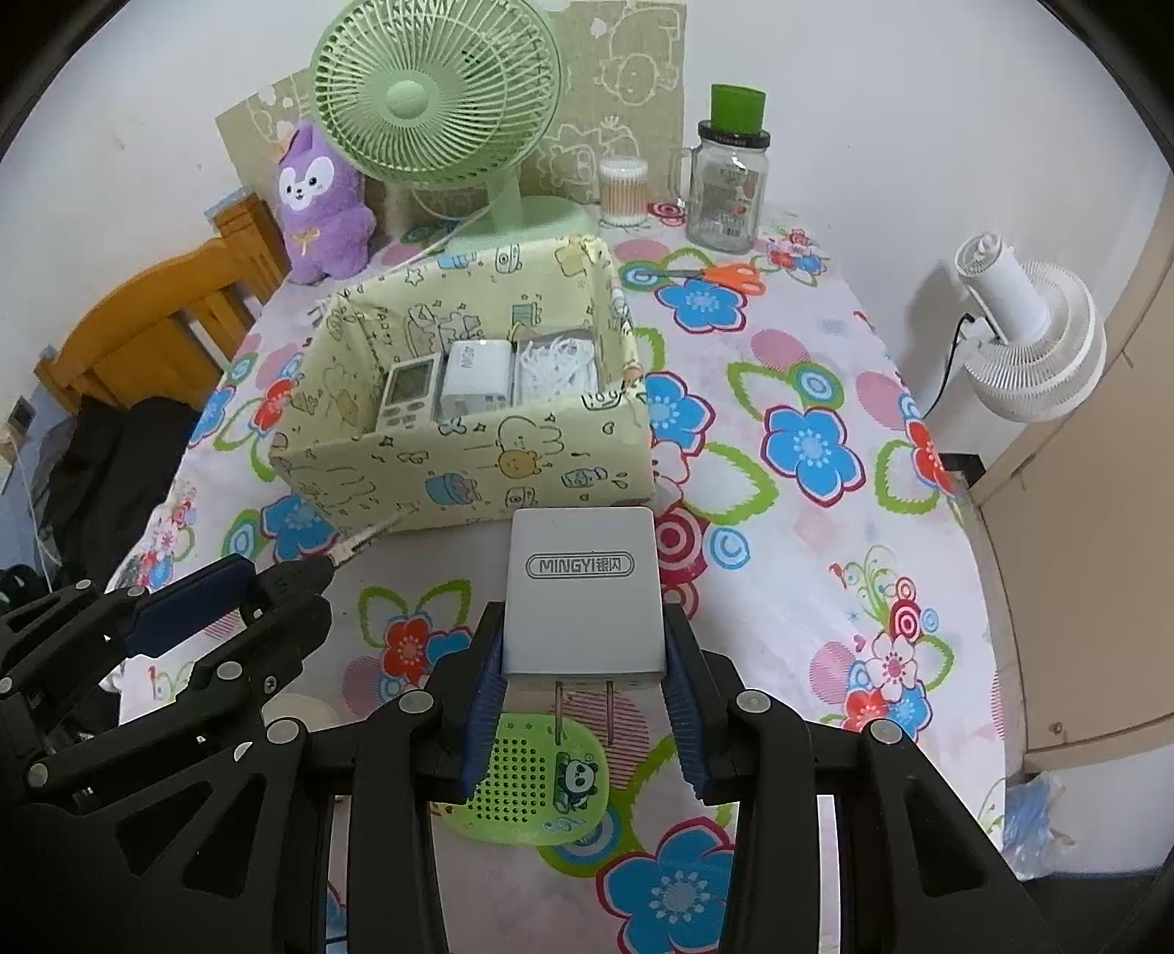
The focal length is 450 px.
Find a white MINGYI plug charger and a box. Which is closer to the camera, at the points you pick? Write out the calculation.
White MINGYI plug charger: at (585, 617), depth ≈ 10.5 cm
Box: at (569, 452), depth ≈ 21.3 cm
Depths: 10.5 < 21.3
Closer: white MINGYI plug charger
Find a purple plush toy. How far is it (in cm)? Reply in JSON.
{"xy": [328, 227], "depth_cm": 39.5}
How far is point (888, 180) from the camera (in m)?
0.404
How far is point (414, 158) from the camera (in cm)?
26.8
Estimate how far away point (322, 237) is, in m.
0.402
